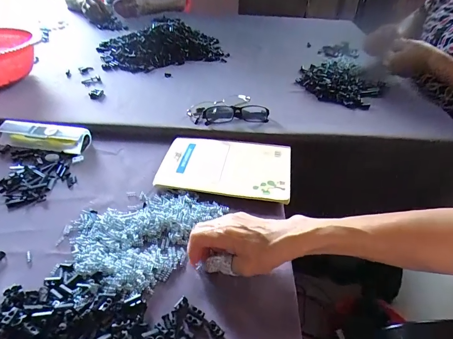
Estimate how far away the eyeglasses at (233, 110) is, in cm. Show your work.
Opposite edges: (186, 113), (268, 109)
Actual size ≈ 16.4 cm
Apparent size = √((268 - 186)² + (113 - 109)²) = 82 px
Focal length ≈ 300 px
Depth = focal length × actual size / apparent size = 300 × 16.4 / 82 = 60.0 cm
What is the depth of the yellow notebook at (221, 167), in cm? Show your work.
Opposite edges: (163, 158), (290, 175)
Actual size ≈ 20.9 cm
Apparent size = √((290 - 163)² + (175 - 158)²) = 128 px
Depth = focal length × actual size / apparent size = 300 × 20.9 / 128 = 49.0 cm
